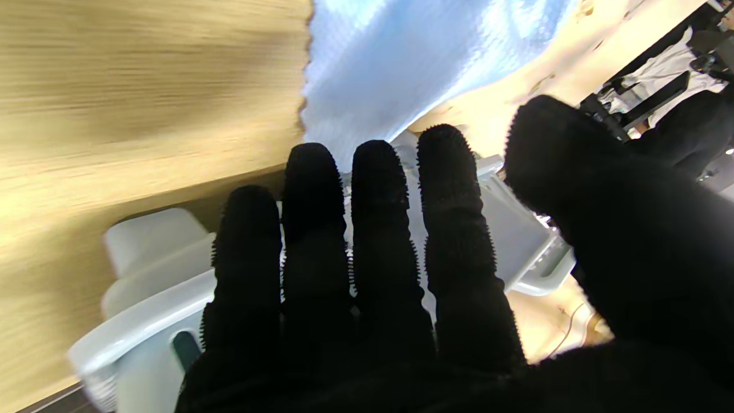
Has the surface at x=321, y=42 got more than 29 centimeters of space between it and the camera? No
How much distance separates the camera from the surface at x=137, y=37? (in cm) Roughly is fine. 12
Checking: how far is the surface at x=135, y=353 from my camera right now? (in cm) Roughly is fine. 16
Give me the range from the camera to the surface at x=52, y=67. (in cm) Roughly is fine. 11
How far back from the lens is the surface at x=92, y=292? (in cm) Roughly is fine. 25
